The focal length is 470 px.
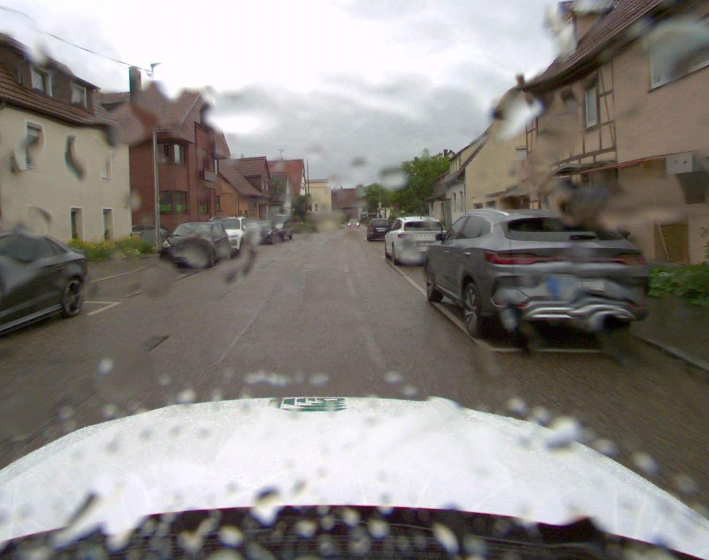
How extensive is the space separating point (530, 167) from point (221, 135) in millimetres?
24074

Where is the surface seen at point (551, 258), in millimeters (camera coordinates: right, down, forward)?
(2155, -266, 5598)

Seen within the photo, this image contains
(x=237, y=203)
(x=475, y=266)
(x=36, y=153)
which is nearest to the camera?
(x=475, y=266)

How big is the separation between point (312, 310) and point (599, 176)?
30.2 feet

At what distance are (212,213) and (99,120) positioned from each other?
14.7 metres

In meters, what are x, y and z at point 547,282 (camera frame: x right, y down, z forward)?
(2.11, -0.01, 5.64)

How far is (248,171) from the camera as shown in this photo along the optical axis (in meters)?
52.1

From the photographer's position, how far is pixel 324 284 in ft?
37.0

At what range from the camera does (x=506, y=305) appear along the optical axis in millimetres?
5724

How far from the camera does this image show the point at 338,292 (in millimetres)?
10114

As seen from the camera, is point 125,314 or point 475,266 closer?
point 475,266

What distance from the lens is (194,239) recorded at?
14334 mm

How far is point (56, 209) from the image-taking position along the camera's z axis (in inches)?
633

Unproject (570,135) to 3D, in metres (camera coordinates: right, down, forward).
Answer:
(6.84, -4.67, 15.68)

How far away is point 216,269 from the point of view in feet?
47.0

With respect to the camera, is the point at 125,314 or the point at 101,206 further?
the point at 101,206

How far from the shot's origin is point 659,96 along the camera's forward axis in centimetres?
1099

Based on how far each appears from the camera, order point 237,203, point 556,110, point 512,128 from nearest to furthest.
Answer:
point 556,110 → point 512,128 → point 237,203

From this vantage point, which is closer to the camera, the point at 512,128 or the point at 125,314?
the point at 125,314

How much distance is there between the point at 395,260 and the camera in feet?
52.3

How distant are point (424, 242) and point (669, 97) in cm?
716

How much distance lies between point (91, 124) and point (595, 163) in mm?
18764

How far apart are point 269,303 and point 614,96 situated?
1071 cm
